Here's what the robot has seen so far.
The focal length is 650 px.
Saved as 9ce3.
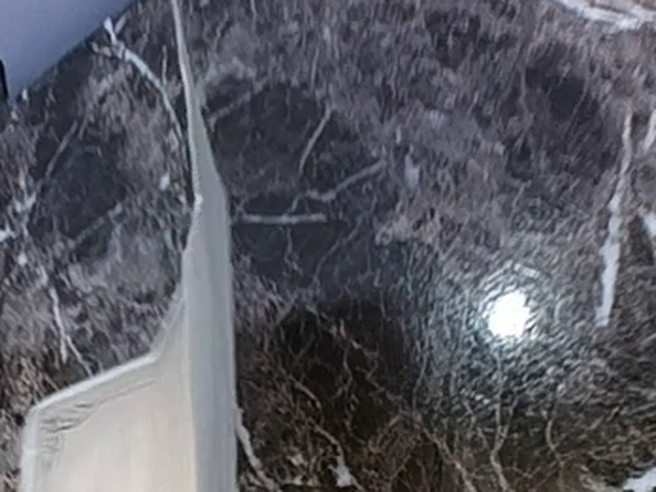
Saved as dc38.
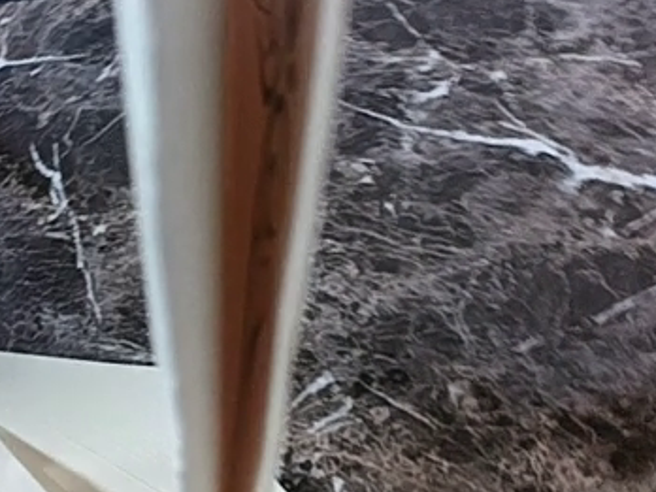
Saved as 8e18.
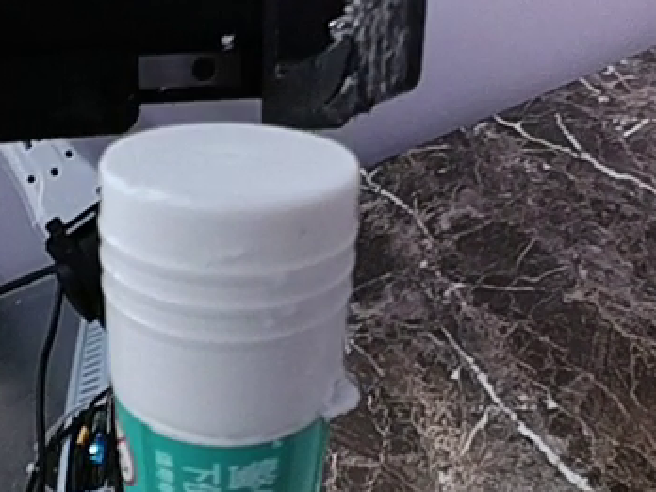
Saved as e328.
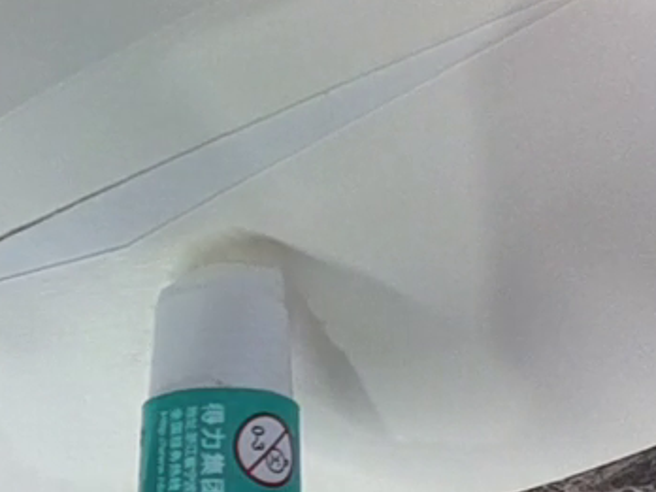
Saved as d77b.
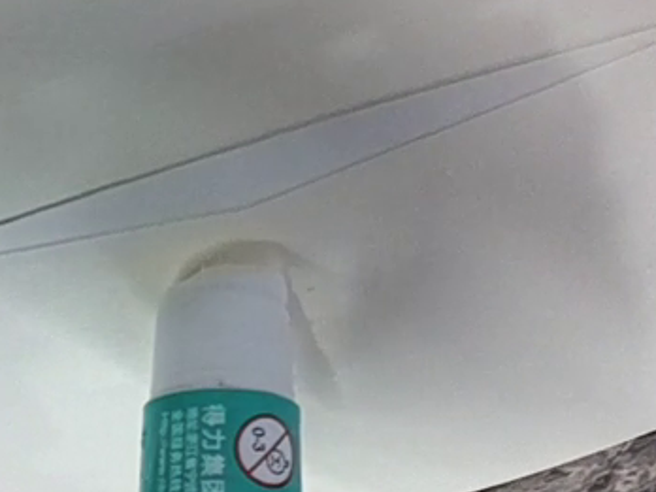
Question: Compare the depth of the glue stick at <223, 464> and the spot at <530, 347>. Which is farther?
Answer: The spot at <530, 347>.

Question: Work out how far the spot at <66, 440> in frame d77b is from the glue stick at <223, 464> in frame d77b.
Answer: 5.9 cm.

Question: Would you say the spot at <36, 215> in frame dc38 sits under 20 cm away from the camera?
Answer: No.

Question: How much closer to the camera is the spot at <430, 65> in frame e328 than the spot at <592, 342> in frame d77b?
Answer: 3.6 cm.

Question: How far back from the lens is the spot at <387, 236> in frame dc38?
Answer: 32.5 cm.

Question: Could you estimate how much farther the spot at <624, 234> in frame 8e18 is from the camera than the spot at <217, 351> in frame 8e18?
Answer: 43.1 cm.

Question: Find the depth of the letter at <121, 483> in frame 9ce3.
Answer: 24.7 cm.

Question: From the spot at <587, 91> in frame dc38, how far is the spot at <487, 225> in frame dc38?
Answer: 10.4 cm.

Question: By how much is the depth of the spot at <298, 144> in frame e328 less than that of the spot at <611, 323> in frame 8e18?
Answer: 32.8 cm.

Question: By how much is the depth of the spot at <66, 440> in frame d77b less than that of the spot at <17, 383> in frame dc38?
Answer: 21.0 cm.

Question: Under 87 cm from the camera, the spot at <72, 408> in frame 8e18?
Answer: Yes.

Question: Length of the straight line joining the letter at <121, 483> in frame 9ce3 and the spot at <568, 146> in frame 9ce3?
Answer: 22.4 cm.

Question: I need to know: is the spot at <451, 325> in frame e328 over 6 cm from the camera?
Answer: Yes.

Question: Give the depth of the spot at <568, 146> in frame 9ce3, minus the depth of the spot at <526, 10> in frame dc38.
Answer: -14.0 cm.

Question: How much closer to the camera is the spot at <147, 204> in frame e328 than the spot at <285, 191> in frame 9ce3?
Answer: 18.9 cm.

